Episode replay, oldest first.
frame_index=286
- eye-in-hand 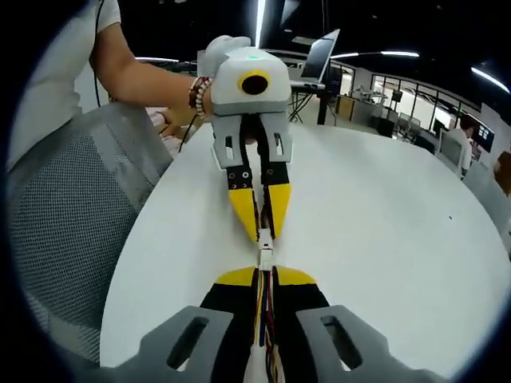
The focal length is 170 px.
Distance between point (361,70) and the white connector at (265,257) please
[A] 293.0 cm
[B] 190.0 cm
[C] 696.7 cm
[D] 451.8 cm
C
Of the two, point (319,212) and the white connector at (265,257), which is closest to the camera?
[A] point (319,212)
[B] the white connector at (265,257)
B
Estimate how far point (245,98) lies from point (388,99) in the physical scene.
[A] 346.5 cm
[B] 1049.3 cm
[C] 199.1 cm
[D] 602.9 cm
D
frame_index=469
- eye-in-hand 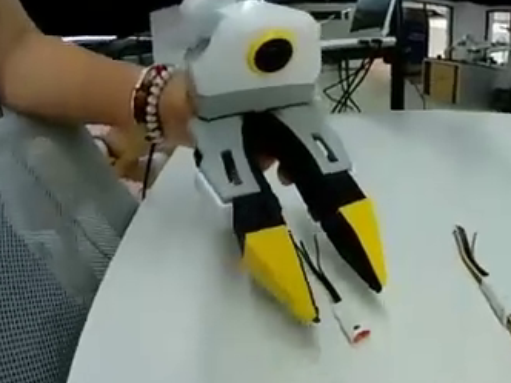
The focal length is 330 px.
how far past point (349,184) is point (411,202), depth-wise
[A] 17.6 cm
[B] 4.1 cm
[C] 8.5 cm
C
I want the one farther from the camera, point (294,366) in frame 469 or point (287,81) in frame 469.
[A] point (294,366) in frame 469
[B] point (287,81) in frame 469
B
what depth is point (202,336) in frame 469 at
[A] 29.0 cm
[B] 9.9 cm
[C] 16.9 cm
C
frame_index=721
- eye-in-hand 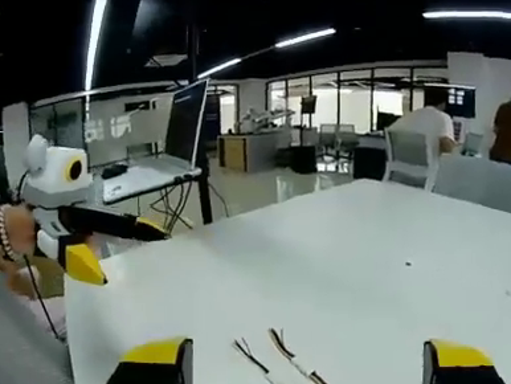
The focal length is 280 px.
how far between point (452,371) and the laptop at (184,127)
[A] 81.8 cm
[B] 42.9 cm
A
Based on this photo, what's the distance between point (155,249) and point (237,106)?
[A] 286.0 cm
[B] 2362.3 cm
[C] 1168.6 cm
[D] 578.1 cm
D
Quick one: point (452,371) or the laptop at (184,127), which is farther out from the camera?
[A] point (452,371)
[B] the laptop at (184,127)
B
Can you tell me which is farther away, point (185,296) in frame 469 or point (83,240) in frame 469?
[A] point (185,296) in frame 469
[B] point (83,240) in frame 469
B
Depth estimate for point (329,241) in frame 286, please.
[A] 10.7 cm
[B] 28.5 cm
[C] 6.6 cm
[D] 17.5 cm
D
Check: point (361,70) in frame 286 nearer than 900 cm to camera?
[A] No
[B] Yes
B
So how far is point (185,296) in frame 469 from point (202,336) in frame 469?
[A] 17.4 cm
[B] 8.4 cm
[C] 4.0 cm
C
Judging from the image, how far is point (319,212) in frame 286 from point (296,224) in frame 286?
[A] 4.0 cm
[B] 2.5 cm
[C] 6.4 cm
A
